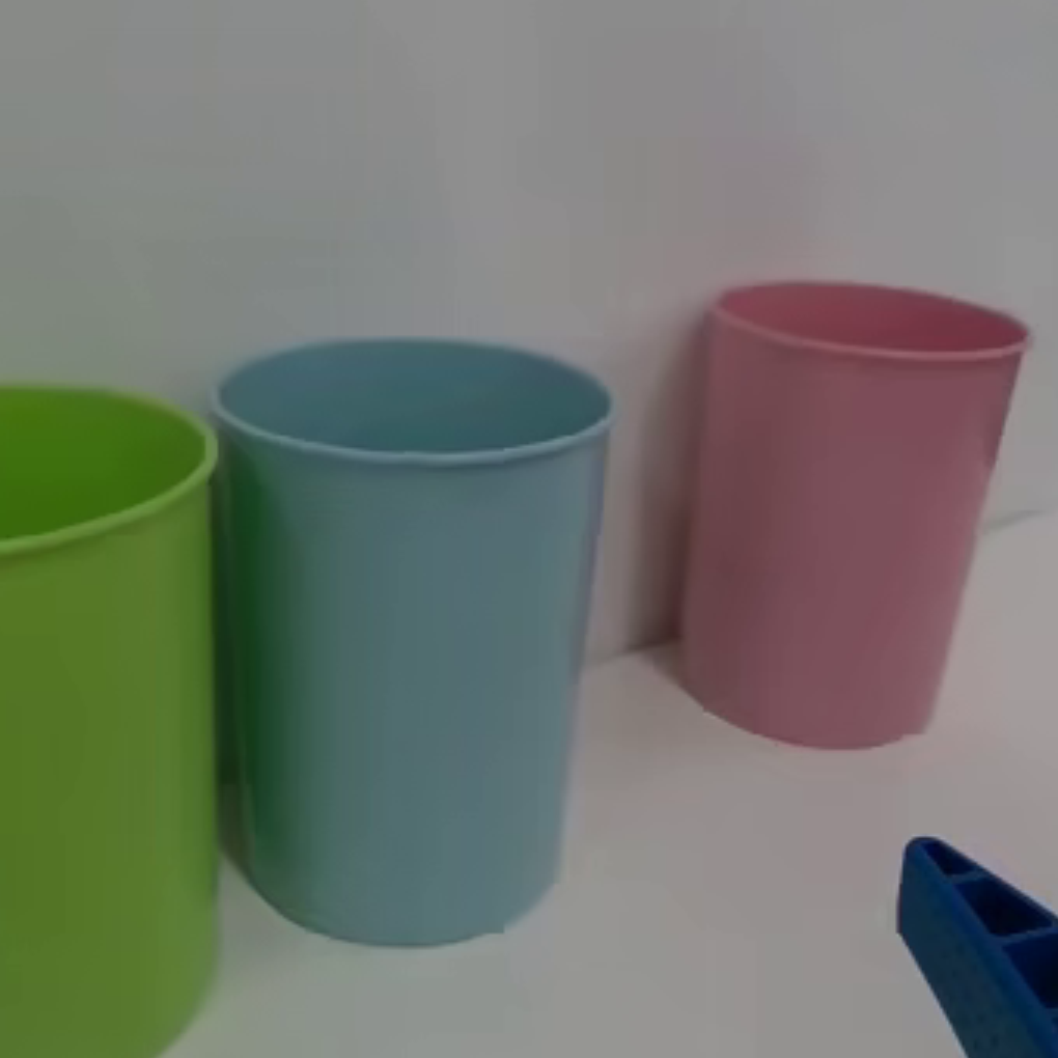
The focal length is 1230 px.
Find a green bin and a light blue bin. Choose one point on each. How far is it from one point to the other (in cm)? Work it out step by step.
Green bin: pixel (20, 642), depth ≈ 36.3 cm
Light blue bin: pixel (409, 580), depth ≈ 44.6 cm
Difference across the image ≈ 11.4 cm
Depth difference = 44.6 - 36.3 = 8.3 cm
Straight-line distance = √(difference across the image² + depth difference²) = √(11.4² + 8.3²) = 14.1 cm
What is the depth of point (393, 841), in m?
0.499
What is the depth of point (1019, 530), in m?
0.950
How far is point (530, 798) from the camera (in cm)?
51.5
